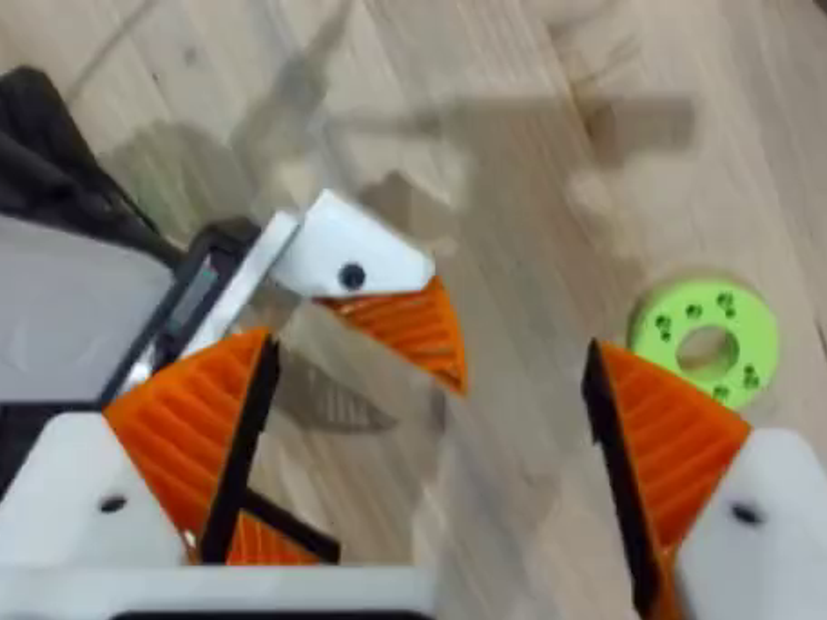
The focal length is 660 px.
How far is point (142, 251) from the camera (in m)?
0.242
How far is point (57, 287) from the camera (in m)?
0.196
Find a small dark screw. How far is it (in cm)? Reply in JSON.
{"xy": [350, 272], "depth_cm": 25.6}
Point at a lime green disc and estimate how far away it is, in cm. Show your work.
Location: (704, 309)
Opposite edges: (651, 297), (773, 368)
Apparent span = √((773 − 651)² + (368 − 297)²) = 141 px
Real span ≈ 8.8 cm
Distance from the camera = focal length × real span ÷ apparent span = 660 × 8.8 ÷ 141 = 41.2 cm
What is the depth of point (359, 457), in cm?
46.6
